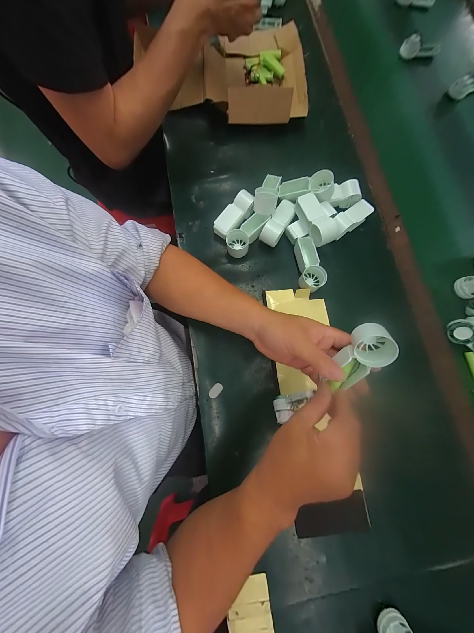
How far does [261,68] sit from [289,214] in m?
0.38

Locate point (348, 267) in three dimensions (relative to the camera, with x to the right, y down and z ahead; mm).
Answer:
(210, -93, 403)

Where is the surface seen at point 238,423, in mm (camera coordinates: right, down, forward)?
(2, 178, 356)

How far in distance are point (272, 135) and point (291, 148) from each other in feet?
0.16

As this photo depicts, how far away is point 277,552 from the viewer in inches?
12.19

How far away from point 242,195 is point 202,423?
390 mm

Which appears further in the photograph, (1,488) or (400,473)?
(400,473)

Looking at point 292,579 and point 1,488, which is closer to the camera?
point 1,488

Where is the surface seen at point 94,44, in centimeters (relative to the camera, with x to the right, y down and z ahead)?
(-18.9, -36.1, 28.4)

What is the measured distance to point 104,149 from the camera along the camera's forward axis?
0.39 metres

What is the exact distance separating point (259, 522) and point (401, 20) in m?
1.20

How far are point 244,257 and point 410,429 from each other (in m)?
0.45

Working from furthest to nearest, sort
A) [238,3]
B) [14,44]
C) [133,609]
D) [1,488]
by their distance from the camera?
[238,3], [14,44], [133,609], [1,488]

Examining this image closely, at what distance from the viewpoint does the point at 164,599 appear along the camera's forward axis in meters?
0.22

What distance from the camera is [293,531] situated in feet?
1.03

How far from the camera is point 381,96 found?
0.64m

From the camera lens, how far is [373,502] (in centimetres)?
35.7

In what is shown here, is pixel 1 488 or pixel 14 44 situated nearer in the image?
pixel 1 488

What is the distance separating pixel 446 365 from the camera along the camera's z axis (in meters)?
0.39

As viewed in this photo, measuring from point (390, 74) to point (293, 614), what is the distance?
3.926ft

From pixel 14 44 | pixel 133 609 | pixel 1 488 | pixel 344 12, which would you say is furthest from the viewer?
pixel 344 12

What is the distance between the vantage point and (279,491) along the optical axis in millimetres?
210

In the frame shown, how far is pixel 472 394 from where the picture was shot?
1.196 feet
